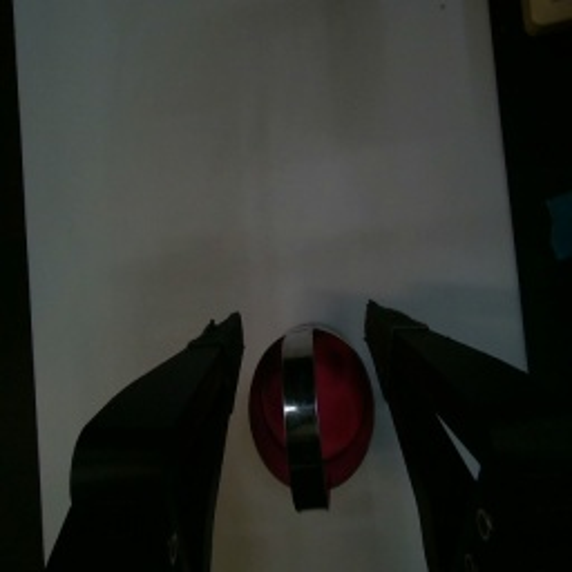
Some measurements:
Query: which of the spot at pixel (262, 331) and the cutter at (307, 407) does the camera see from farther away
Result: spot at pixel (262, 331)
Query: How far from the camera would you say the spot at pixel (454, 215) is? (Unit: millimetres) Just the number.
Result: 173
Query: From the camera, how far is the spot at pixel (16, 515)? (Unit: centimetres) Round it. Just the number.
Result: 20
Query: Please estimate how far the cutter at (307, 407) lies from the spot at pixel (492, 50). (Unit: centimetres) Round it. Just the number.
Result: 16
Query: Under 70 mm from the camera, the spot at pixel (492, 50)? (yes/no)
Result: no
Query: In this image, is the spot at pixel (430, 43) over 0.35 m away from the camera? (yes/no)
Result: no
